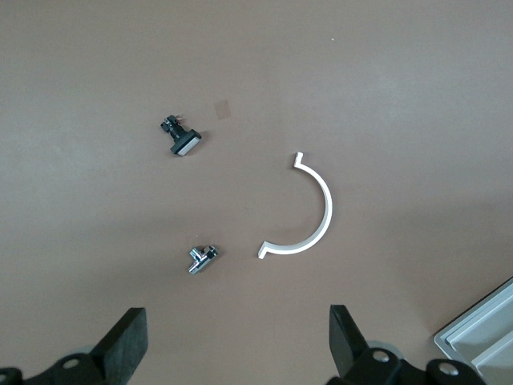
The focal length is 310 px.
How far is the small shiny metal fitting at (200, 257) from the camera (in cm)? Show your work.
True size ~ 3.6 cm
Edges: (192, 249), (206, 264)
Size in the image = sqrt((206 - 192)**2 + (264 - 249)**2) = 21 px
Distance from the camera = focal length * true size / size in the image = 310 * 3.6 / 21 = 53.1 cm
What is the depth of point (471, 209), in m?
0.547
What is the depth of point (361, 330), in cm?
57.9
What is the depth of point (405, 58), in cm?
51.2
